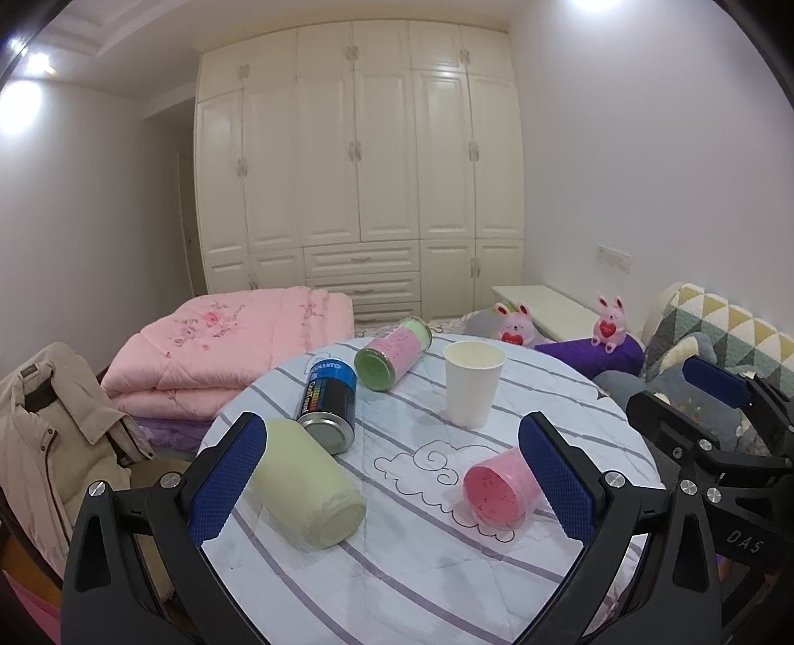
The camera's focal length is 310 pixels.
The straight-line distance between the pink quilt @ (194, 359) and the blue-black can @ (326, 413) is 0.77 meters.
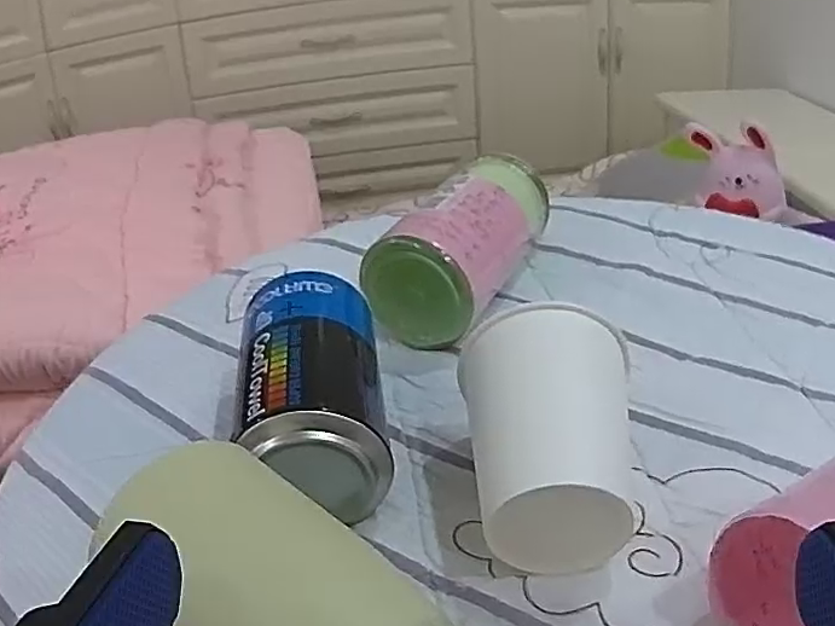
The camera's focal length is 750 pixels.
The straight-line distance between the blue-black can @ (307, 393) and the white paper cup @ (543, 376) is 0.09 meters.
